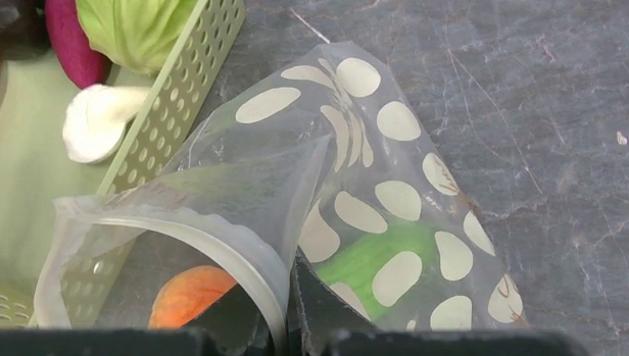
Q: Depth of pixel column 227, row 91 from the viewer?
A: Close to 34.2 cm.
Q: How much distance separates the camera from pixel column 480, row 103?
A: 33.7 cm.
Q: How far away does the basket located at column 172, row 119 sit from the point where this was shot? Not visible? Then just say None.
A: 28.8 cm.
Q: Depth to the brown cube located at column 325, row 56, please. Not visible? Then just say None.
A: None
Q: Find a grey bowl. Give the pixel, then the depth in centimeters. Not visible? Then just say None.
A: None
